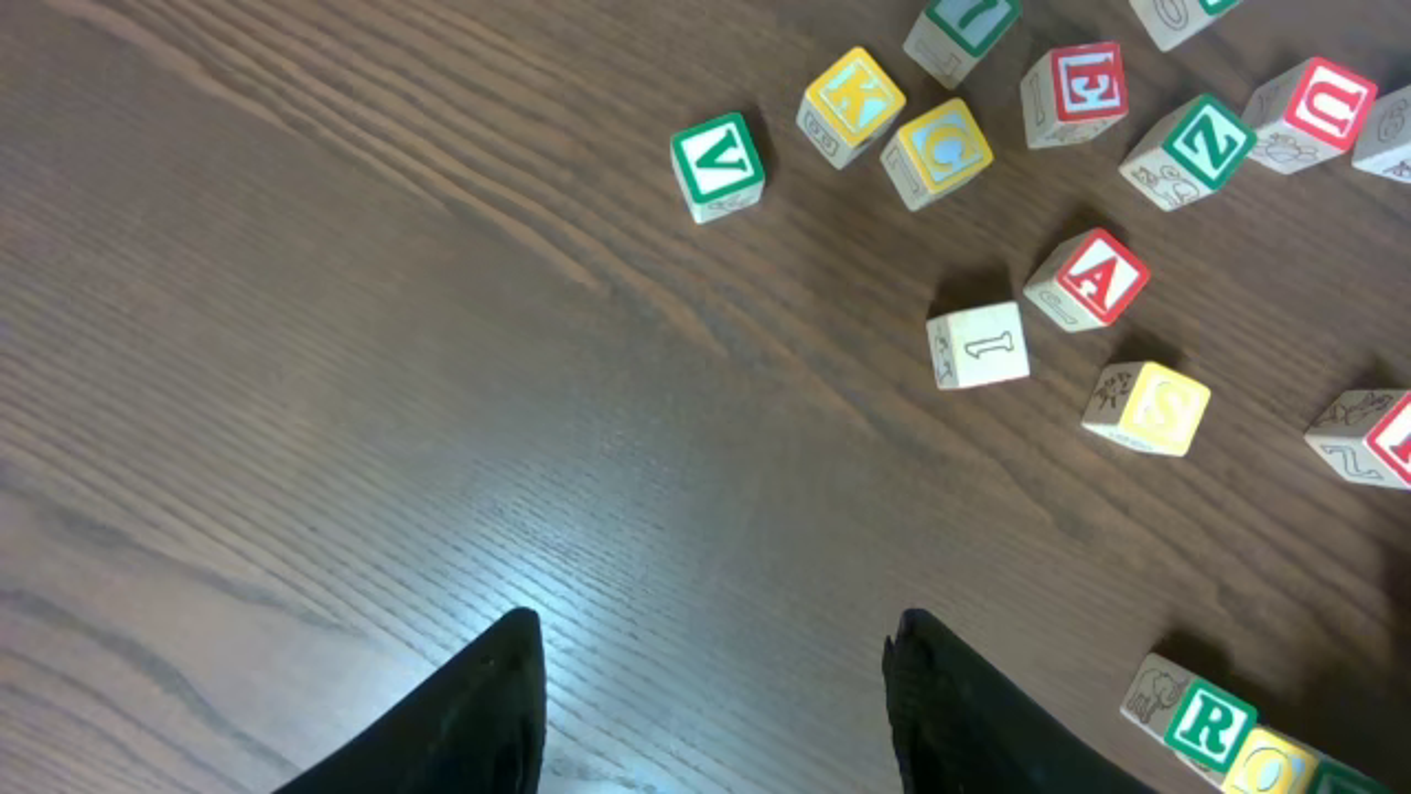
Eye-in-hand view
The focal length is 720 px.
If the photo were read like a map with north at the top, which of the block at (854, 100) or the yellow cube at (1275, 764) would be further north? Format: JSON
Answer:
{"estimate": "the block"}
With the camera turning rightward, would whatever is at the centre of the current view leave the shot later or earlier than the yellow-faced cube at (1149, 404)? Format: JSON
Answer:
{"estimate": "earlier"}
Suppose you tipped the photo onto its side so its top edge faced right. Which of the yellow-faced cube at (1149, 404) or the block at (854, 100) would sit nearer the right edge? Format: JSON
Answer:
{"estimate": "the block"}
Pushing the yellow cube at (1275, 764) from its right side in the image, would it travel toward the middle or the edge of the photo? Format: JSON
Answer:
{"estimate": "the middle"}
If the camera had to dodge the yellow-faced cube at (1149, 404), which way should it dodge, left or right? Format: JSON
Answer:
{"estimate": "left"}
